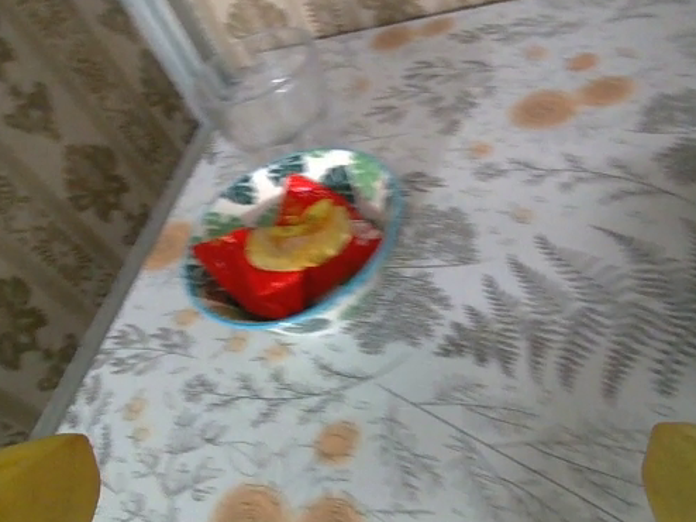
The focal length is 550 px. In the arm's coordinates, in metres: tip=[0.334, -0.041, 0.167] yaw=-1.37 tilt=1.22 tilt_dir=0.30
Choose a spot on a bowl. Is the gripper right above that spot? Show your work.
Bowl: at (351, 174)
Spot straight below the gripper: below the image
Offset right in the image ≈ -0.035 m
Offset up in the image ≈ 0.212 m
Image right, in the arm's axes = (cos(yaw), sin(yaw)) = (cos(-1.37), sin(-1.37)) = (0.199, -0.980)
Image up, in the arm's axes = (-sin(yaw), cos(yaw)) = (0.980, 0.199)
Move = offset right · image right + offset up · image up = -0.035 · (0.199, -0.980) + 0.212 · (0.980, 0.199) = (0.201, 0.076) m
Goal = tip + move = (0.334, -0.041) + (0.201, 0.076) = (0.535, 0.035) m
Distance to move = √(0.201² + 0.076²) = 0.215 m
Lined up (within 0.02 m)? 0.215 ≥ 0.02, so no
